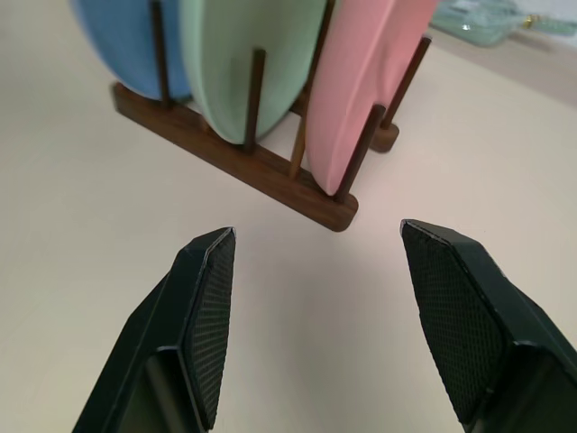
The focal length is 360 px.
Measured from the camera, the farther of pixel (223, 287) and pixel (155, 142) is pixel (155, 142).
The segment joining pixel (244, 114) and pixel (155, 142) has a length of 83mm.
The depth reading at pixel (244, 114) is 248mm.
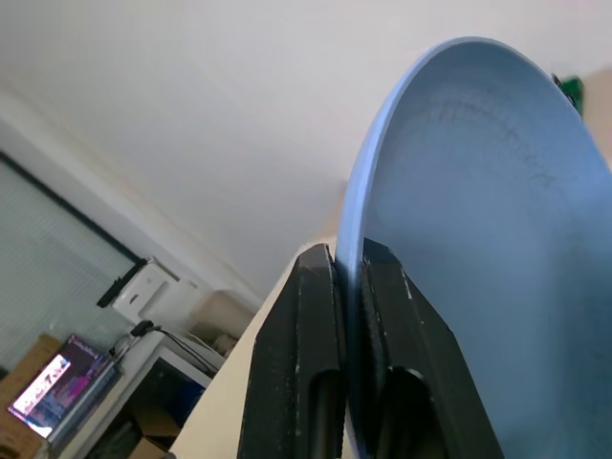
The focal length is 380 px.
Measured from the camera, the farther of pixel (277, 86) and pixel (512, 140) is pixel (277, 86).
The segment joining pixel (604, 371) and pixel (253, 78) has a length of 774mm.
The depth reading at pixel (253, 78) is 795mm.
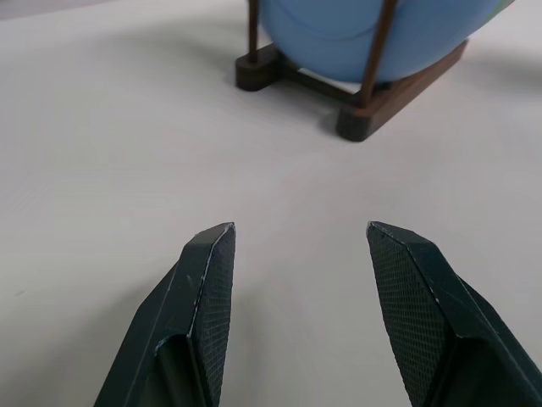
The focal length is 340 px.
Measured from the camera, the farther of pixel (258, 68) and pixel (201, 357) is pixel (258, 68).
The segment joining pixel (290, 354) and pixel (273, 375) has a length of 8mm.
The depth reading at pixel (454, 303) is 63mm.
